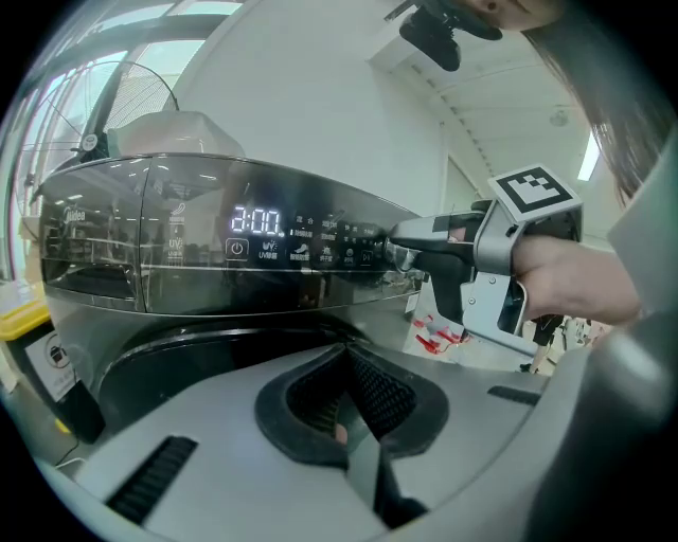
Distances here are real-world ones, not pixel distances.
Straight-line distance, the point at 267,252 to the point at 381,230?
Roughly 5.4 in
what depth is the point at 389,193 at
Roughly 45.1 in
what is distance between the point at 247,311 and the point at 246,172
Roughly 4.7 in
For this image, determine the depth of the point at 408,154.
Roughly 45.5 in
Depth estimate for the point at 381,230, please.
Roughly 7.8 in
What's the camera's distance to the point at 267,252?
Roughly 5.1 in
Work out how far the point at 247,311 is from the camera's viewpoint.
Roughly 5.1 in
So how far away from us is the point at 404,300 in this picture?
Roughly 10.3 in
